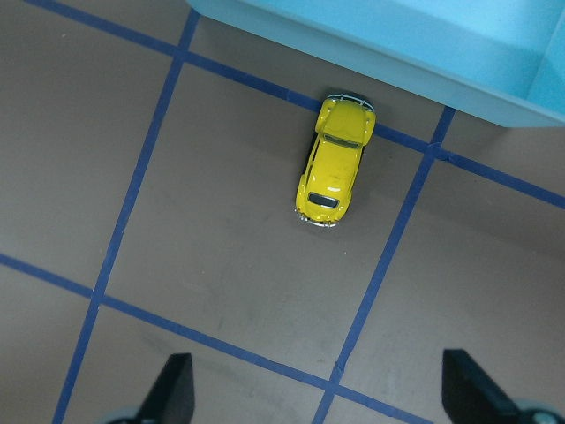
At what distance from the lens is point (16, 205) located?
1.265 feet

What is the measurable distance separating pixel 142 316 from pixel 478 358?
321 mm

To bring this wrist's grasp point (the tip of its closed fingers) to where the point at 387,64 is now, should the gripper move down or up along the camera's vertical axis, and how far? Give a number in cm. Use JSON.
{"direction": "up", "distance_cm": 16.3}

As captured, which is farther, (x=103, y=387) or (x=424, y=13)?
(x=103, y=387)

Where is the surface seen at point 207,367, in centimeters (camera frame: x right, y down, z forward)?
(-7.8, 15.3, 39.5)

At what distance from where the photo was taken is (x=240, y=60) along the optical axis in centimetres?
36.4

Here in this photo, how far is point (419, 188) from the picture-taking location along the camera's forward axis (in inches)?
14.57

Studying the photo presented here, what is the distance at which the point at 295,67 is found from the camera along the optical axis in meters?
0.363

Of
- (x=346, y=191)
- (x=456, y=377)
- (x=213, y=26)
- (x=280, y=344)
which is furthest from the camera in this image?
(x=280, y=344)

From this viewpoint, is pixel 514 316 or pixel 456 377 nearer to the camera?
pixel 456 377

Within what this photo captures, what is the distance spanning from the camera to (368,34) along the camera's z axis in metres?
0.355

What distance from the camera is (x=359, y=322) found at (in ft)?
1.262

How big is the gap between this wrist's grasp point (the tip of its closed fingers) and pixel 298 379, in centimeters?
25.5

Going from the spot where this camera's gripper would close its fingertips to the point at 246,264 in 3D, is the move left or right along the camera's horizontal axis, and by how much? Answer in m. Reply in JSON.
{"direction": "left", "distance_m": 0.049}

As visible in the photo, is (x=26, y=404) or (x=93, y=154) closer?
(x=93, y=154)

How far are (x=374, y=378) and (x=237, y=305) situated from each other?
0.489 ft

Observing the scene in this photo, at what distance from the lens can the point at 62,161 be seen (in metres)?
0.379

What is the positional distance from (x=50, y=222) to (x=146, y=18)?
0.208 metres

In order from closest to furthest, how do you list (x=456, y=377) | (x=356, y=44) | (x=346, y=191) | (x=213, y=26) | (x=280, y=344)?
(x=456, y=377) < (x=356, y=44) < (x=346, y=191) < (x=213, y=26) < (x=280, y=344)

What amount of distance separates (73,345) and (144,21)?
1.030ft

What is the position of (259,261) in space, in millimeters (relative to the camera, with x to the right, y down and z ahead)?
(-27, 49, 383)

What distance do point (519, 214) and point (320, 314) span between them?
204mm

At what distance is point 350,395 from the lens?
392mm

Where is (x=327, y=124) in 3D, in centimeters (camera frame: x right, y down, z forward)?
(3.3, -7.1, 33.9)

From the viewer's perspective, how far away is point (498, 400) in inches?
4.37

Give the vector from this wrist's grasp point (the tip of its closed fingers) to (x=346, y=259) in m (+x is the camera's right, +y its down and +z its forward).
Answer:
(0.044, -0.013, 0.220)

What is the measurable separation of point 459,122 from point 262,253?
0.213 m
